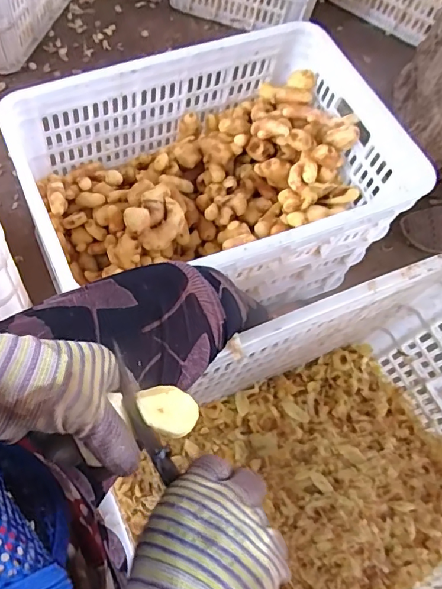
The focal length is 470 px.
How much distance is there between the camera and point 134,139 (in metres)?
0.817

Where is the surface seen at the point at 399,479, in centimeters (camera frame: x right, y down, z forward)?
(24.6, 26.8, 70.2)

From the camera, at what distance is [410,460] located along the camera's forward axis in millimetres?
732

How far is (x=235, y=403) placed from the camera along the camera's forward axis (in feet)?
2.466

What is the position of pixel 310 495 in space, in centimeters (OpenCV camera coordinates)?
(11.5, 27.8, 64.9)

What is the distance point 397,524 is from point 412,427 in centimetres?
16.8

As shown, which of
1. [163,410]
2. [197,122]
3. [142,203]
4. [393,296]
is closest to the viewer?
[163,410]

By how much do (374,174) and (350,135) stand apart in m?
0.070

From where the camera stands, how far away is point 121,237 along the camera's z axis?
0.764m

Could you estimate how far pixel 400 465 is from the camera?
72.2 centimetres

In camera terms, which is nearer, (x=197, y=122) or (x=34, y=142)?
(x=34, y=142)

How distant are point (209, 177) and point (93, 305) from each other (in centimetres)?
47.3

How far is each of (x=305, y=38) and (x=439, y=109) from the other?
310mm

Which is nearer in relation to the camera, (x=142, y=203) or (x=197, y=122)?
(x=142, y=203)

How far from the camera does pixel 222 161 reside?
0.830m

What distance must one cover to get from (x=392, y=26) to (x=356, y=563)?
1227mm

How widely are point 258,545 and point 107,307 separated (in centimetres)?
23.6

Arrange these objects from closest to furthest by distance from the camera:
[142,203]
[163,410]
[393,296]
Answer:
1. [163,410]
2. [393,296]
3. [142,203]

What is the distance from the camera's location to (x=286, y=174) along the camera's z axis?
82.4 centimetres

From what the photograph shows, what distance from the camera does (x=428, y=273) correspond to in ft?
2.063

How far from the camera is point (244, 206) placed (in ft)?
2.686

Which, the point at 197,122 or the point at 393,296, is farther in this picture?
the point at 197,122

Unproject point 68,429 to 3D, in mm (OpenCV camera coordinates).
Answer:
(-88, 77, 248)
